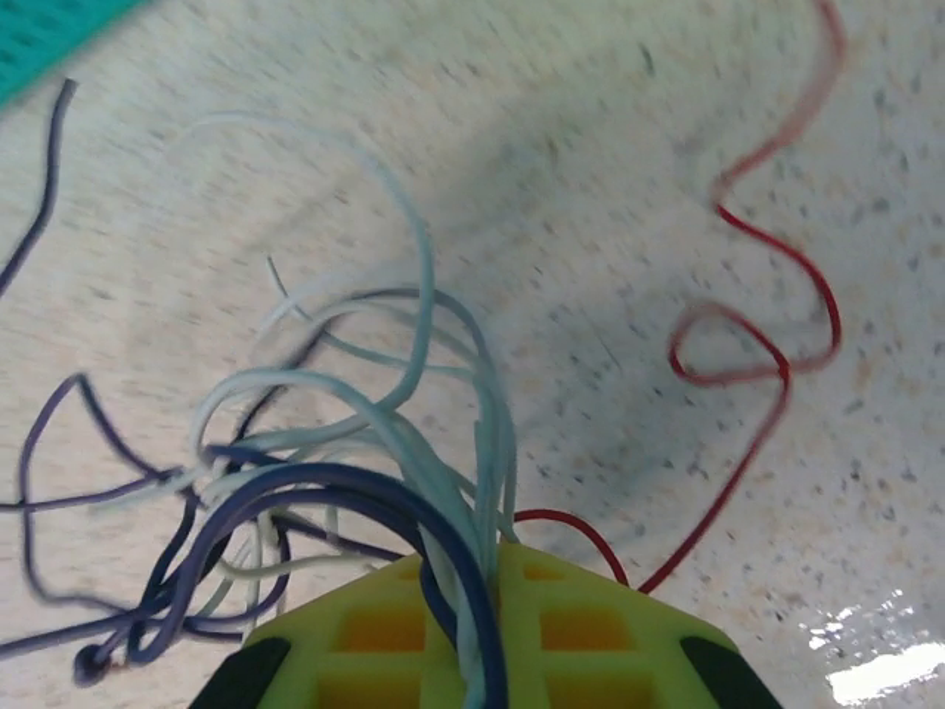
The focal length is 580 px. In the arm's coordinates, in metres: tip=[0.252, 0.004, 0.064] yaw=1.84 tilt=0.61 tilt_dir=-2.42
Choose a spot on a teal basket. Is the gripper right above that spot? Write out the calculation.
Teal basket: at (40, 30)
Going straight down, the gripper lands at: (549, 512)
Error right in the picture ≈ -0.160 m
Error up in the picture ≈ 0.153 m
Picture right, in the arm's axes = (cos(yaw), sin(yaw)) = (cos(1.84), sin(1.84)) = (-0.266, 0.964)
Picture up, in the arm's axes = (-sin(yaw), cos(yaw)) = (-0.964, -0.266)
Move = error right × picture right + error up × picture up = -0.160 × (-0.266, 0.964) + 0.153 × (-0.964, -0.266) = (-0.105, -0.195) m
Goal = tip + move = (0.252, 0.004) + (-0.105, -0.195) = (0.147, -0.191) m
Length of the move = √((-0.105)² + (-0.195)²) = 0.221 m
Lined up (within 0.02 m)? 0.221 ≥ 0.02, so no
